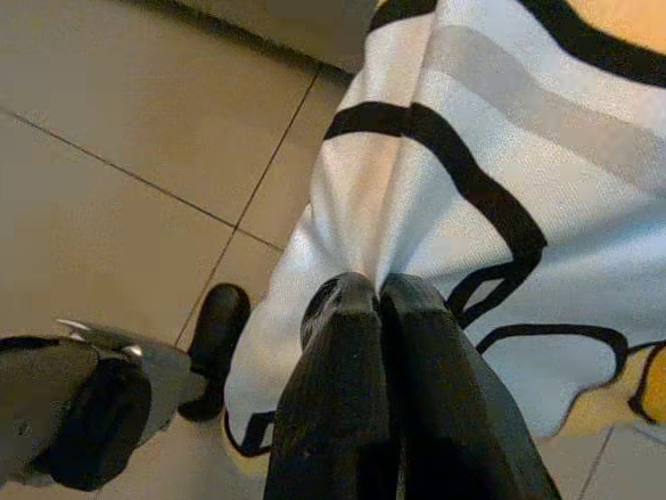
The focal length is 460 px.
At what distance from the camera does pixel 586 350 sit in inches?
5.30

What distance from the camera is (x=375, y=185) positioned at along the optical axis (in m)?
0.109

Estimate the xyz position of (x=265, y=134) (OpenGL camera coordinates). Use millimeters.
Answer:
(-94, 161, -654)

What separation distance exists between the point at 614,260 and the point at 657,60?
0.138 feet

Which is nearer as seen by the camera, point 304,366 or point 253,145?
point 304,366

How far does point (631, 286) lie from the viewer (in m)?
0.108

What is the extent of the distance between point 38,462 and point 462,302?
1.031 ft

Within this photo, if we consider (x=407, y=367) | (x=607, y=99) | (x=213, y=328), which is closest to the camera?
(x=407, y=367)

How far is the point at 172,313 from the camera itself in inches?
25.35

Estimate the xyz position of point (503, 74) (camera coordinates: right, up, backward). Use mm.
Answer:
(37, 38, -99)

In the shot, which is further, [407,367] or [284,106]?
[284,106]

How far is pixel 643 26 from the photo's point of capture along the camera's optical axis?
94 mm

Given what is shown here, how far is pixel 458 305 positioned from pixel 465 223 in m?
0.024

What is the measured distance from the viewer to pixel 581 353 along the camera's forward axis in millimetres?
136

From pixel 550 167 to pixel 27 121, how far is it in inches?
32.25

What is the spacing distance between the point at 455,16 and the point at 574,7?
0.025 meters

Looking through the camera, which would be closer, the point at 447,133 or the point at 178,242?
the point at 447,133

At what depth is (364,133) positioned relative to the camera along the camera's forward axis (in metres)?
0.116

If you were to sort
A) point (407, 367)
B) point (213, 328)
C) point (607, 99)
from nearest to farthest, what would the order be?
1. point (407, 367)
2. point (607, 99)
3. point (213, 328)

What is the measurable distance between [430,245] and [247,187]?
1.878ft

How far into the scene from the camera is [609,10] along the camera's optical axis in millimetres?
95

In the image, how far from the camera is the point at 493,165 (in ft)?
0.330

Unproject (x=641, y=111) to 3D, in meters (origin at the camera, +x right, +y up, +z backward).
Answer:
(0.063, 0.028, -0.093)
